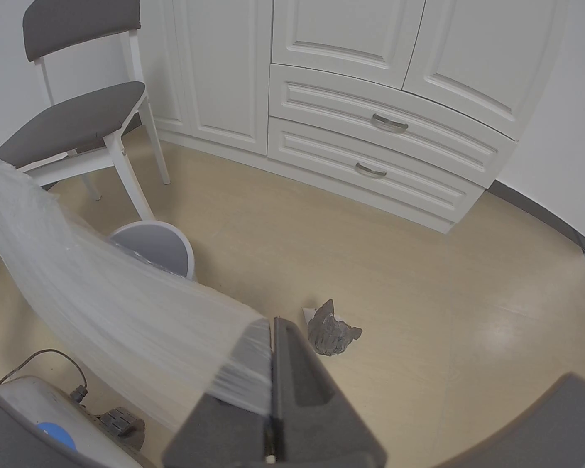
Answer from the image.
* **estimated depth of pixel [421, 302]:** 24.1 inches
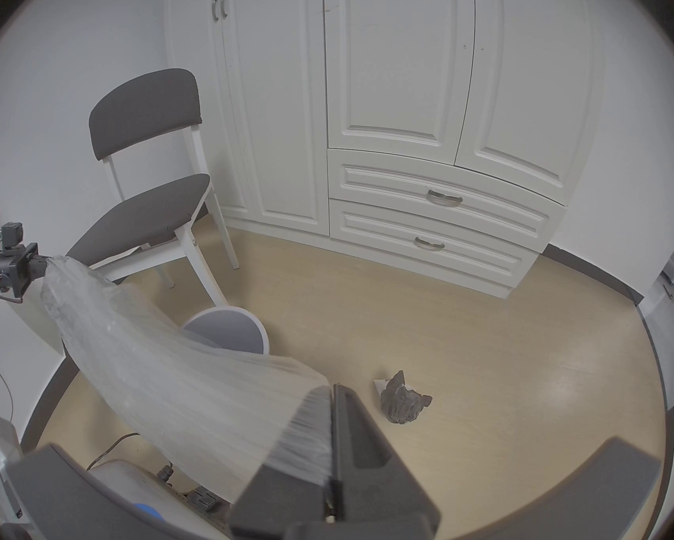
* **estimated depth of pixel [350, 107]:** 20.7 inches
